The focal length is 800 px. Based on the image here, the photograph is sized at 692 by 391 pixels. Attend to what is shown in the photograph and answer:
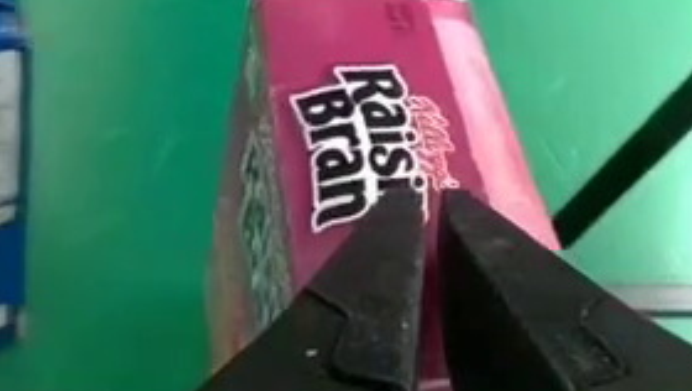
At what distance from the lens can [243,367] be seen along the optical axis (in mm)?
64

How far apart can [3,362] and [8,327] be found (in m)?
0.013

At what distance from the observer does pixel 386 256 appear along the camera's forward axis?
0.084 meters

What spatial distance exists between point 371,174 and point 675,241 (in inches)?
8.84

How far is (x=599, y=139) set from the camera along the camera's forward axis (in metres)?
0.322

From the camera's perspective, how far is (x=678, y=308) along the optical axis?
287 mm

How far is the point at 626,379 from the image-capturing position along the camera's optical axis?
6.2cm

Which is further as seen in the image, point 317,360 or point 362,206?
point 362,206

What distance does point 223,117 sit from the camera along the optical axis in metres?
0.270

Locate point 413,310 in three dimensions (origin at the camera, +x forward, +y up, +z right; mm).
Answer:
(74, -10, 6)

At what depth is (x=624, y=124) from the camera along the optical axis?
33.3 centimetres

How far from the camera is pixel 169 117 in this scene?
0.865ft

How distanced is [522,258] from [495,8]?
283 mm

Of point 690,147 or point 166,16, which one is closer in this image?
point 166,16

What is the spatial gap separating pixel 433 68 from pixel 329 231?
0.114 ft

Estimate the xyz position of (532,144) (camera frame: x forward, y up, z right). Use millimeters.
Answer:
(310, 20, 72)

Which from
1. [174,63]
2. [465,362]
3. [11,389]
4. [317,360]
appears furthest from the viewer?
[174,63]

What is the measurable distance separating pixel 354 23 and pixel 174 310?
4.93 inches

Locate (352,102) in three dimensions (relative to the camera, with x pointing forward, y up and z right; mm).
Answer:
(124, 14, 1)

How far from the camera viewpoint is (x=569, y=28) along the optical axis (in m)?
0.357

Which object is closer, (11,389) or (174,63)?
(11,389)

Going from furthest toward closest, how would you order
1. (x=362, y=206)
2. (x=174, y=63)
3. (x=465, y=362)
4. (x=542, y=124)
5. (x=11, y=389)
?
(x=542, y=124), (x=174, y=63), (x=11, y=389), (x=362, y=206), (x=465, y=362)

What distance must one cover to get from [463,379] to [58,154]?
185mm
